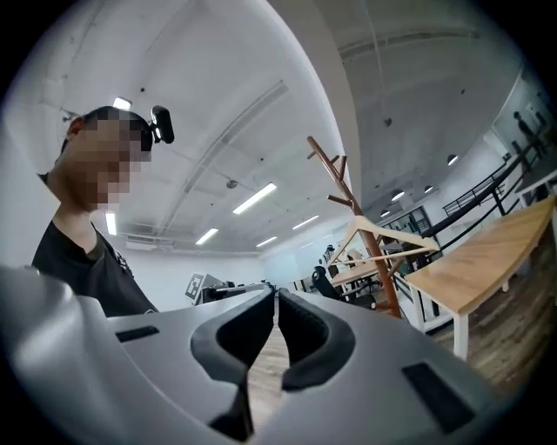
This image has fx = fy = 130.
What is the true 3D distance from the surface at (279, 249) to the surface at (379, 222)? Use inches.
200.1 in.
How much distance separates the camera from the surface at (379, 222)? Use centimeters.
554.6 cm.
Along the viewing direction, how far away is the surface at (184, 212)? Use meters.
3.379 m.
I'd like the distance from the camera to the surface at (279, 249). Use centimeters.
618.3 cm.
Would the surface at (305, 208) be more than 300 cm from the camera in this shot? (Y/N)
Y.
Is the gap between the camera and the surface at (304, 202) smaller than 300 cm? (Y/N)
N.
